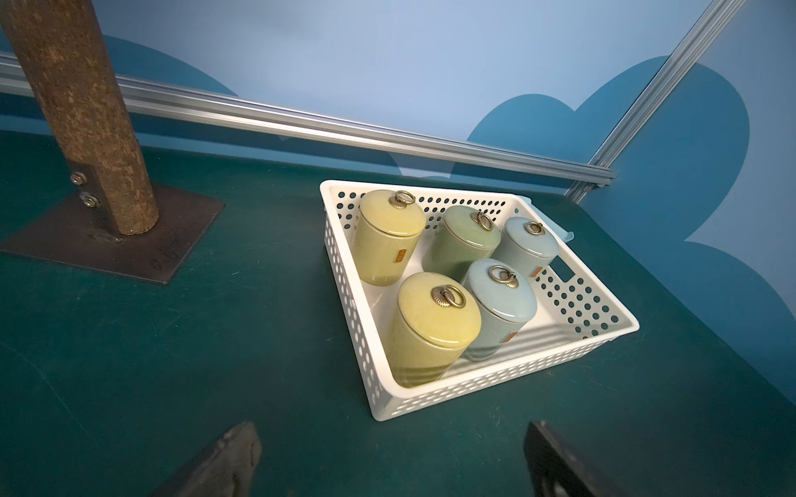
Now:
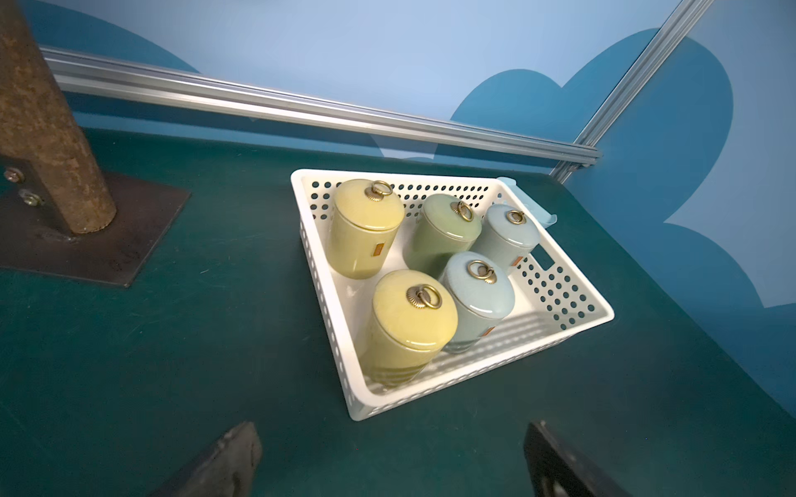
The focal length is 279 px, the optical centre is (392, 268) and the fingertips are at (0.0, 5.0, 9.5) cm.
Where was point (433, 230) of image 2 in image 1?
[454, 238]
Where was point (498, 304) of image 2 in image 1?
[520, 309]
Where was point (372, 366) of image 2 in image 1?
[394, 366]
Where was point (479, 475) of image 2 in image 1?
[503, 484]
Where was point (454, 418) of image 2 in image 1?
[477, 425]
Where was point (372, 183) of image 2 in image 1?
[396, 193]
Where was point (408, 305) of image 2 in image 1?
[433, 303]
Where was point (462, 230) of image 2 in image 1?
[482, 239]
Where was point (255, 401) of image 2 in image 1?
[279, 397]
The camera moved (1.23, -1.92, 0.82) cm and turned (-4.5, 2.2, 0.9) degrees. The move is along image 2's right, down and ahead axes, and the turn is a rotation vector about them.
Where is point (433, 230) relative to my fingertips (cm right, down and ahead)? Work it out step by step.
In image 1: (454, 238)
Lens distortion: small
Without the rotation = (454, 238) rotated by (4.5, -2.2, -0.9) degrees = (443, 215)
Parallax in y = 215 - 230 = -15 px
Pixels from centre = 215 - 268 = -53 px
Depth = (focal length × move down - pixels from centre × move ahead) / parallax = (279 × (-1.92) - (-53) × 0.82) / (-15) = (-535.68 - (-43.46)) / (-15) = -492.22 / (-15) = 32.8 cm
Right of the camera ≈ 4.9 cm
Down from the camera ≈ -4.3 cm
Offset = (right, down, depth) - fingertips = (4.9, -4.3, 32.8) - (0.0, 5.0, 9.5) = (4.9, -9.3, 23.3) cm
Between the fingers? no
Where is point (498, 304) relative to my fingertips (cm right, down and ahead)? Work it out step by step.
In image 1: (520, 309)
Lens distortion: small
Without the rotation = (520, 309) rotated by (4.5, -2.2, -0.9) degrees = (507, 284)
Parallax in y = 284 - 304 = -20 px
Pixels from centre = 284 - 268 = 16 px
Depth = (focal length × move down - pixels from centre × move ahead) / parallax = (279 × (-1.92) - 16 × 0.82) / (-20) = (-535.68 - 13.12) / (-20) = -548.8 / (-20) = 27.4 cm
Right of the camera ≈ 10.4 cm
Down from the camera ≈ 3.2 cm
Offset = (right, down, depth) - fingertips = (10.4, 3.2, 27.4) - (0.0, 5.0, 9.5) = (10.4, -1.8, 17.9) cm
Between the fingers? no
